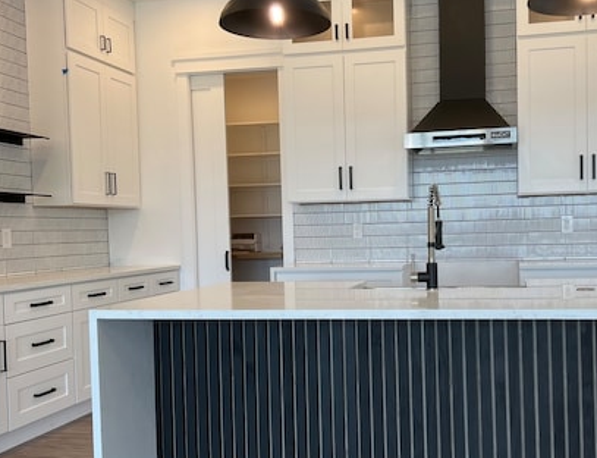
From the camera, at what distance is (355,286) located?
2931 mm

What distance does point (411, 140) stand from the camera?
14.9 feet

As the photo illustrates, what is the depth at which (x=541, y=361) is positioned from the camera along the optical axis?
2.33 metres

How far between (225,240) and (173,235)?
40 cm

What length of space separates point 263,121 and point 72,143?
2.36m

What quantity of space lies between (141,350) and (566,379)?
160cm

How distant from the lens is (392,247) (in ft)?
16.6

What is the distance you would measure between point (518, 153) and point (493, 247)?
2.44ft

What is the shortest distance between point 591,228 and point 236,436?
125 inches

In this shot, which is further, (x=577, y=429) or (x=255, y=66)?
(x=255, y=66)

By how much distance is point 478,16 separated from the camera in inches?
183

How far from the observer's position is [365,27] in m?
4.80

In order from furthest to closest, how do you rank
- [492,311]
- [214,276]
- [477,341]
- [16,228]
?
[214,276], [16,228], [477,341], [492,311]

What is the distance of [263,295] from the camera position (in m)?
2.63

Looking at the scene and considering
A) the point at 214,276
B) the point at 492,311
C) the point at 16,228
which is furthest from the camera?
the point at 214,276

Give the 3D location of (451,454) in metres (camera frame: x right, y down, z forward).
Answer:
(0.56, 0.83, 2.43)

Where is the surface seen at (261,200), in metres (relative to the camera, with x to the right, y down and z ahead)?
(-0.35, -0.28, 6.79)

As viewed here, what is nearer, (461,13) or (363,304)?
(363,304)

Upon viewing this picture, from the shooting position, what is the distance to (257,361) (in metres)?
2.65

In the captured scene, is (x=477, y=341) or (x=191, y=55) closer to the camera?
(x=477, y=341)

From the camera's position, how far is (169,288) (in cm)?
543

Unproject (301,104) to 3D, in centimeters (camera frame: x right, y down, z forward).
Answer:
(3, -89, 494)

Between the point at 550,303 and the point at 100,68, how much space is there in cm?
400
